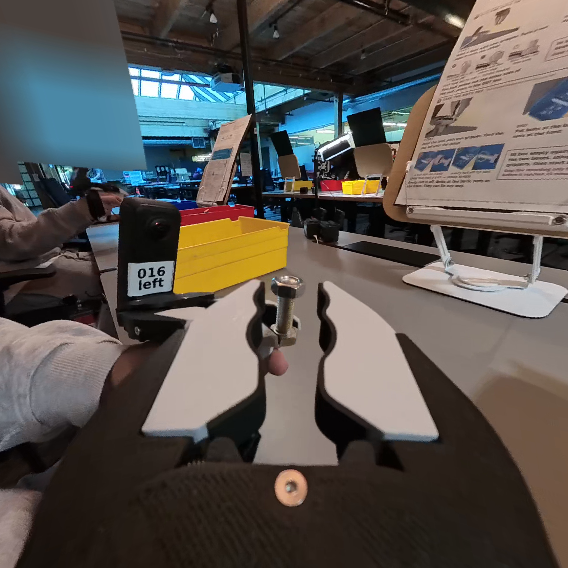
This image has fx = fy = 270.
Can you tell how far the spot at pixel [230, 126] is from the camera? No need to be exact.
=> Close to 146 centimeters.
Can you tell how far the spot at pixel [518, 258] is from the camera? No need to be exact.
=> Close to 211 centimeters.
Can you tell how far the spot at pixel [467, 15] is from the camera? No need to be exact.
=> Close to 361 centimeters.
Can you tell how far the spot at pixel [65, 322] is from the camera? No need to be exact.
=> Close to 28 centimeters.
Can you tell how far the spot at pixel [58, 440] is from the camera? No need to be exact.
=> Close to 102 centimeters.
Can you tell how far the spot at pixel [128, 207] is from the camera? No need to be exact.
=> Close to 22 centimeters.
